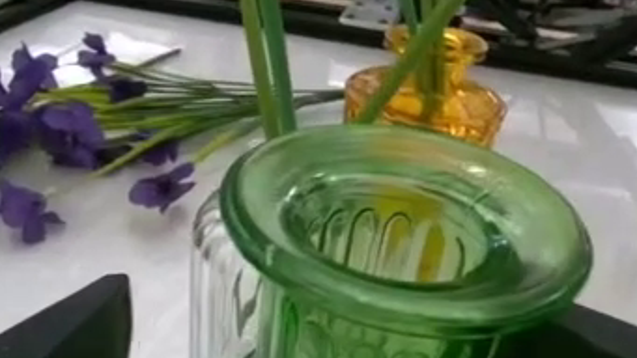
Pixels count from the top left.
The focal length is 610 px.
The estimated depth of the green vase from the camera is 107 mm.
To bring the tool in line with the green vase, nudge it right.
